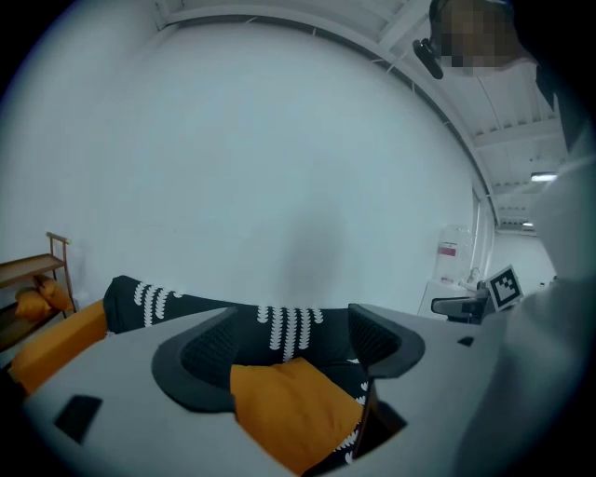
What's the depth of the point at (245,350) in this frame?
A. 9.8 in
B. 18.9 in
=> B.
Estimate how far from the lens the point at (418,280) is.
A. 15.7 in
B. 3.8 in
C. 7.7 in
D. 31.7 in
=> D.
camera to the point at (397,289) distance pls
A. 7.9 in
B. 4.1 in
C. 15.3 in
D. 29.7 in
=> D.
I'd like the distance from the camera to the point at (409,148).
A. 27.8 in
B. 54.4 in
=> A.
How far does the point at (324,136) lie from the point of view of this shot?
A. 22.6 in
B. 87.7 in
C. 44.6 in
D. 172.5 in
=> A.
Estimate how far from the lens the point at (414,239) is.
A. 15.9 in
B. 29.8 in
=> B.
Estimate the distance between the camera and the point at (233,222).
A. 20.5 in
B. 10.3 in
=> A.
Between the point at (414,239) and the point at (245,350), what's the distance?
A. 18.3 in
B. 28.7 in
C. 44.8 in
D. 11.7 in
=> C.
